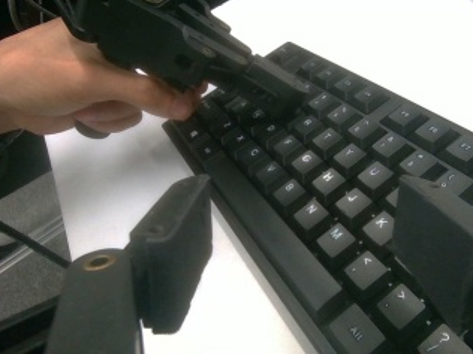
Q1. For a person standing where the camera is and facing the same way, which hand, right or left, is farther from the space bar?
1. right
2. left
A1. 2

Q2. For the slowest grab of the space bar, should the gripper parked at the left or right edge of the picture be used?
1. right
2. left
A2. 2

